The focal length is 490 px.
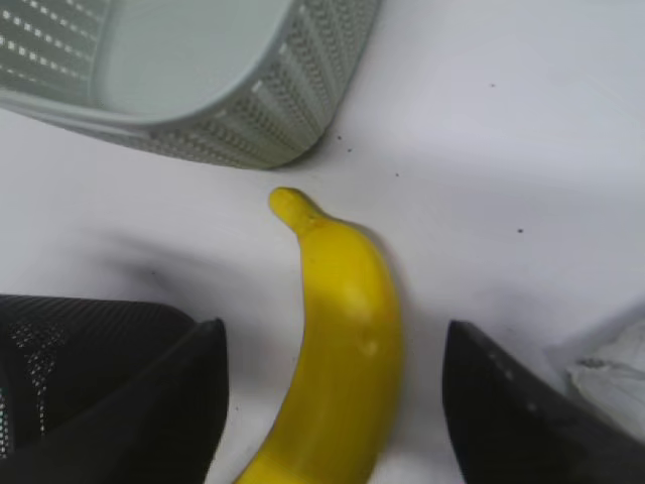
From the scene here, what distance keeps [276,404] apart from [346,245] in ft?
0.220

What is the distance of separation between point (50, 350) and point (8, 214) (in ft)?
0.474

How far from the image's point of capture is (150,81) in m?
0.232

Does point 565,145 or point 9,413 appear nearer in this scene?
point 9,413

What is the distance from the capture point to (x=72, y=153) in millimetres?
236

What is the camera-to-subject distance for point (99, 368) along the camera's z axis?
0.446 ft

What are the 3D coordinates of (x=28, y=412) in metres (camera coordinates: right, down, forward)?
(-0.063, 0.041, 0.108)

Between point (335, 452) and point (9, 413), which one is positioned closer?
point (9, 413)

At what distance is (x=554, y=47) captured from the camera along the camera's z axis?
0.191 m

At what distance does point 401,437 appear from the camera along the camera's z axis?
0.580 feet

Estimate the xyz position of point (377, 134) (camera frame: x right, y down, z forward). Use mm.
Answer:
(22, -36, 201)

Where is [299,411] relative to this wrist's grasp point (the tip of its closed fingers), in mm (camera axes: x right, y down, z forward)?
(-10, 28, 47)

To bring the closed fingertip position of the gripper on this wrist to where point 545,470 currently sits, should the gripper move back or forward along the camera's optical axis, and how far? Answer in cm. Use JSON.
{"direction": "back", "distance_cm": 5.1}

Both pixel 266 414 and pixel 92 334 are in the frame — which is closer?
pixel 92 334

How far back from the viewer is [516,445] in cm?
8.0

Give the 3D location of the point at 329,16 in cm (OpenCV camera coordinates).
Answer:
(0.2, -5.7, 13.7)

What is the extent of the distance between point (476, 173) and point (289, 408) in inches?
4.30

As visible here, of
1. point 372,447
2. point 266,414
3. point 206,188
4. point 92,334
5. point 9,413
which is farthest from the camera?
point 206,188

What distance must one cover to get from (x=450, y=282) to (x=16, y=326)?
0.136 meters

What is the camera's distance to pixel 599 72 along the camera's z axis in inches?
7.30

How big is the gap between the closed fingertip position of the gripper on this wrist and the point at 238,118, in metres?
0.067

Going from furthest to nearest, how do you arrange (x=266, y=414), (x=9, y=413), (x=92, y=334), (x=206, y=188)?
(x=206, y=188), (x=266, y=414), (x=92, y=334), (x=9, y=413)

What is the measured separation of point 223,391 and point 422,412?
87 millimetres

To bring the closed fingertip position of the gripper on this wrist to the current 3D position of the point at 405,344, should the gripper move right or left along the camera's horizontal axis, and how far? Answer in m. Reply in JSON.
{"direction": "right", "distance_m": 0.028}

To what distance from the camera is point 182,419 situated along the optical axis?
91 millimetres

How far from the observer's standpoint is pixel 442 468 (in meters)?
0.172

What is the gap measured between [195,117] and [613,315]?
0.149 metres
